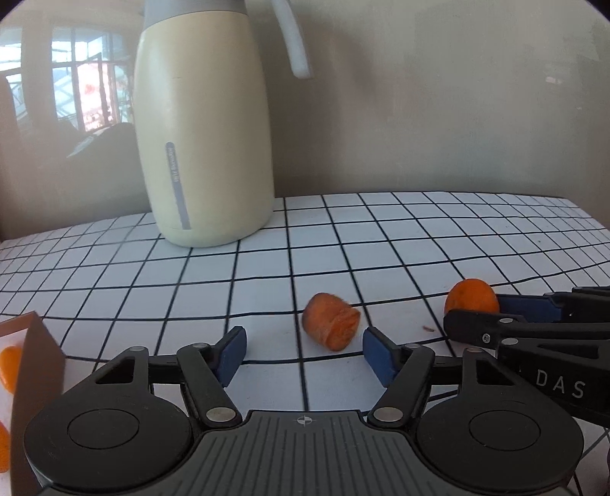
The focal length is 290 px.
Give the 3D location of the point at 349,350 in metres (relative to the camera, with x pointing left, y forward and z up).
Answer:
(-0.027, 0.167, -0.052)

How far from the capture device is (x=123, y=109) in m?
0.291

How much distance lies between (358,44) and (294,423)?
394 mm

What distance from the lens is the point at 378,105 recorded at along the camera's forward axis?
0.330 meters

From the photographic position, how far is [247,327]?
18.4 centimetres

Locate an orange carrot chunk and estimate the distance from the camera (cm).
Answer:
(331, 321), 15.6 cm

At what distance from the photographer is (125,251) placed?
26.6 centimetres

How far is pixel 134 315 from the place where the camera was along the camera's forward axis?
191 mm

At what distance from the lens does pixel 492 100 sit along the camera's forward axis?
0.322 m

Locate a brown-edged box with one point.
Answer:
(23, 366)

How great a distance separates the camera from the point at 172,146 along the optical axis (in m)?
0.202

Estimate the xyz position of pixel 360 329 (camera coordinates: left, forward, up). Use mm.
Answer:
(-35, 180, -42)

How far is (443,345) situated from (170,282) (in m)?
0.215

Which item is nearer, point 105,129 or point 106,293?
point 106,293

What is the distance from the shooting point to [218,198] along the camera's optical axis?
0.237 m

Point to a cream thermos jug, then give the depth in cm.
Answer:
(201, 144), 20.8 cm

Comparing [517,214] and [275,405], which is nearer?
[275,405]

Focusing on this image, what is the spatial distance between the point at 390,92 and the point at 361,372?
34.5cm

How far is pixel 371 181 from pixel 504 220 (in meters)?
0.197
